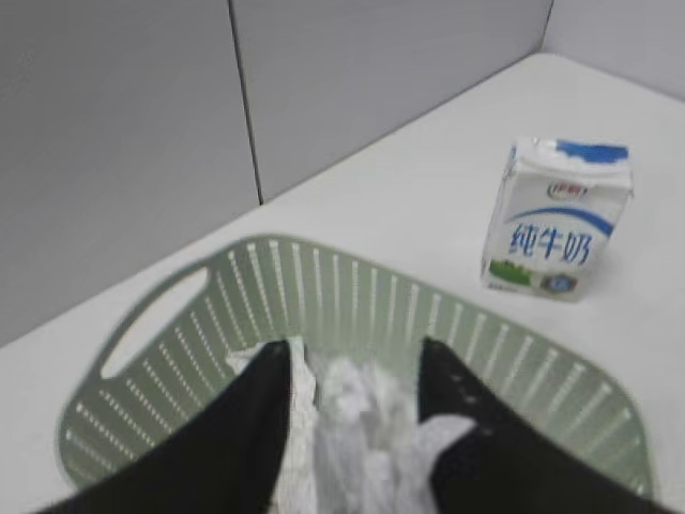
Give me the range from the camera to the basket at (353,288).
The depth of the basket at (353,288) is 28.3 cm.

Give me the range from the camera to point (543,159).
The depth of point (543,159) is 30.2 cm.

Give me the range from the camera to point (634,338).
The depth of point (634,338) is 33.7 cm.

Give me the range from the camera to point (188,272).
The depth of point (188,272) is 25.5 cm.

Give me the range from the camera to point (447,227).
The depth of point (447,227) is 41.2 cm.

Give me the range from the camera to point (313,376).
The depth of point (313,376) is 31.3 cm.

